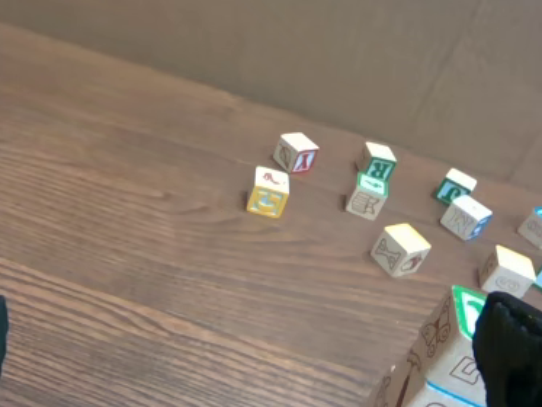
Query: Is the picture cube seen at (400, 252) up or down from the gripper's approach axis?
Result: Down.
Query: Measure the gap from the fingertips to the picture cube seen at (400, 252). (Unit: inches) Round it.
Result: Approx. 13 in.
